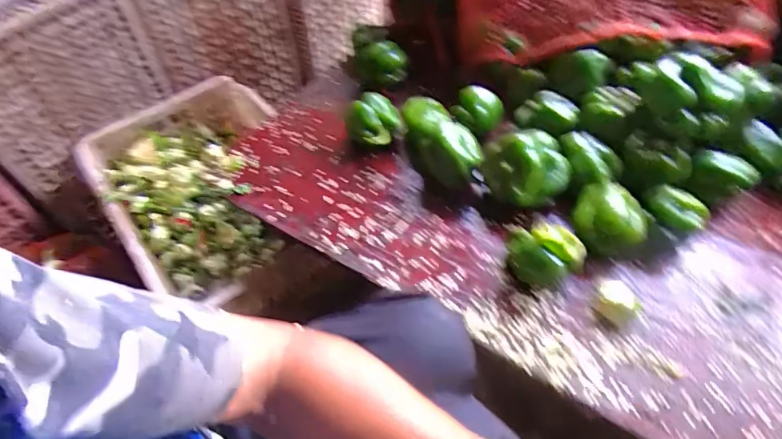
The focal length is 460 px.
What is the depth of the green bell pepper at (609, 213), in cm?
57.8
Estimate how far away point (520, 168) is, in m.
0.590
